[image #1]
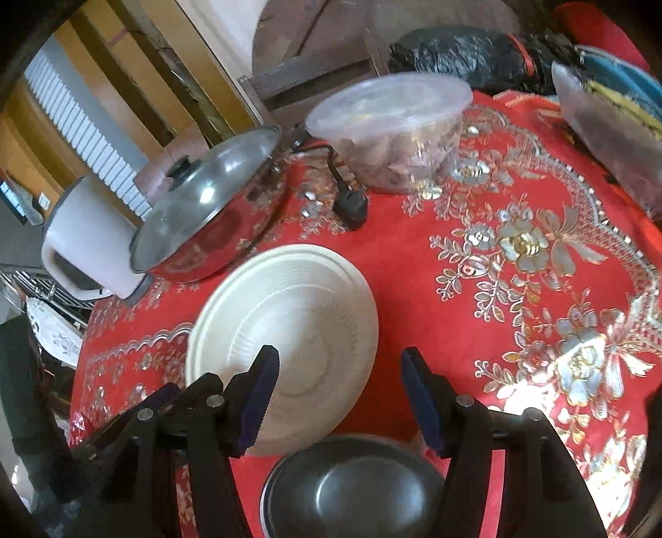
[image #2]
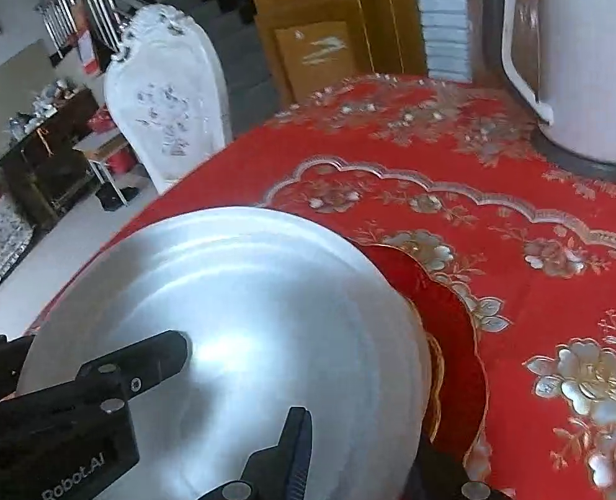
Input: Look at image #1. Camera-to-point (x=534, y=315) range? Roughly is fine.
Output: 136 millimeters
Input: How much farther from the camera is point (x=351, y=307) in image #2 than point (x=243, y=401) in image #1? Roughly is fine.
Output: 44 millimeters
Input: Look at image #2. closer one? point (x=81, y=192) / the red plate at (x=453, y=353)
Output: the red plate at (x=453, y=353)
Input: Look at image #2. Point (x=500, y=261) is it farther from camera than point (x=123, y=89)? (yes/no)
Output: no
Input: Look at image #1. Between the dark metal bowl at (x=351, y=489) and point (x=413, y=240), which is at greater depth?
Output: point (x=413, y=240)
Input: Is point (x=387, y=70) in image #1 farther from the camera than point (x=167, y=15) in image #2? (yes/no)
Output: no
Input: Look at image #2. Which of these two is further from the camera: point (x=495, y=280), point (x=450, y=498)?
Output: point (x=495, y=280)
